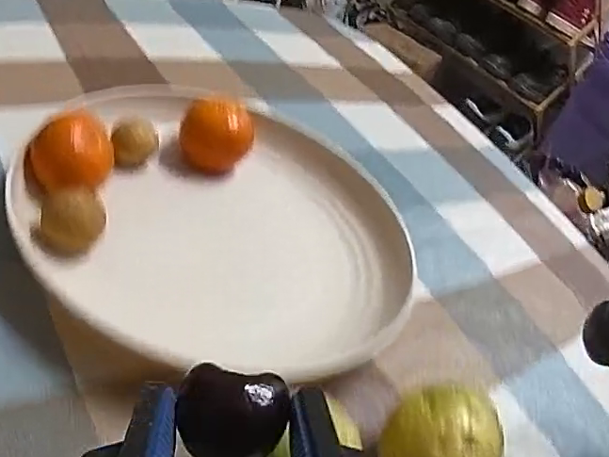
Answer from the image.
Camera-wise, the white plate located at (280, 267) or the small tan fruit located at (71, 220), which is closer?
The small tan fruit

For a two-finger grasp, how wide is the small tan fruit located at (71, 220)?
3.1 centimetres

